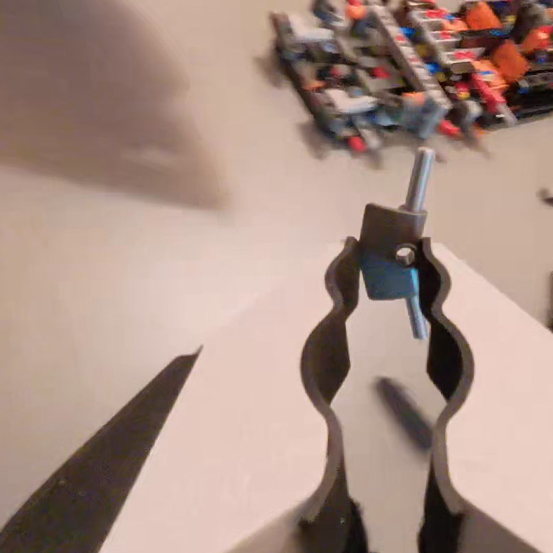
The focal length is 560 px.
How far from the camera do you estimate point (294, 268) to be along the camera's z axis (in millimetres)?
259

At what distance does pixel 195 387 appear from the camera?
9.1cm

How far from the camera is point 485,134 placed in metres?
0.34

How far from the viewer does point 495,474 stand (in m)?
0.07

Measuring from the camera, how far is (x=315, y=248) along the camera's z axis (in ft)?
0.88

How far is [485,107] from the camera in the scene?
333 millimetres

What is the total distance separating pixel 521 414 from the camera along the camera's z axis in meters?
0.08
